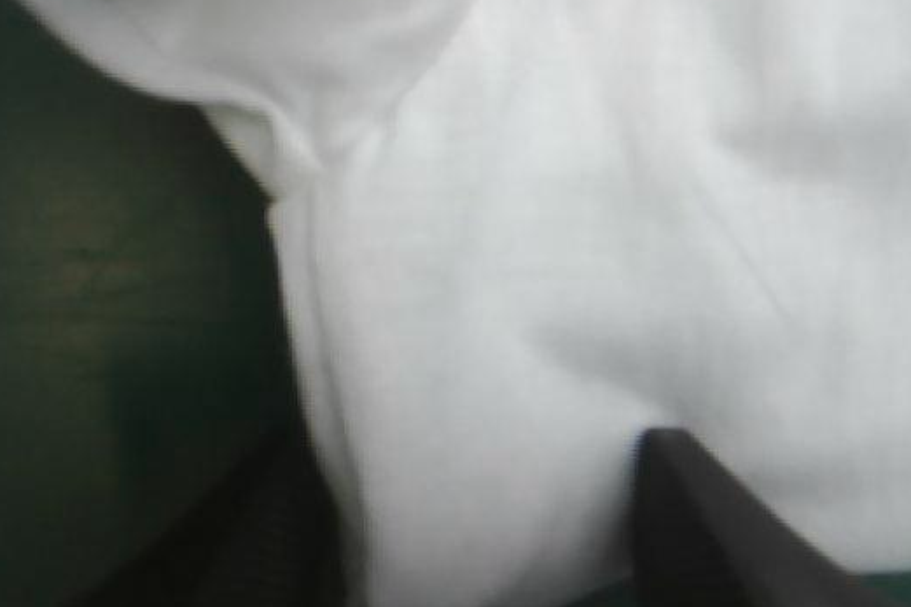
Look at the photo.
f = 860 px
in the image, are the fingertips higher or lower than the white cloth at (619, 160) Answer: In the image, the fingertips appear lower than the white cloth at (619, 160).
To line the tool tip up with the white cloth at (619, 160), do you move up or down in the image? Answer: Up, as the camera sees it.
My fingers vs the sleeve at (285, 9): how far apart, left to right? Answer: Approximately 0.021 m left.
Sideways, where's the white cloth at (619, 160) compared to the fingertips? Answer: That's 0.017 m right.
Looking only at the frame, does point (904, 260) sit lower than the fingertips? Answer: No.
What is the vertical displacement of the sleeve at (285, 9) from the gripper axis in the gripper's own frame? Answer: The sleeve at (285, 9) is 0.065 m up.
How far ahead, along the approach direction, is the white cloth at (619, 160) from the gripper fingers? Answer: Looks like 0.005 m.
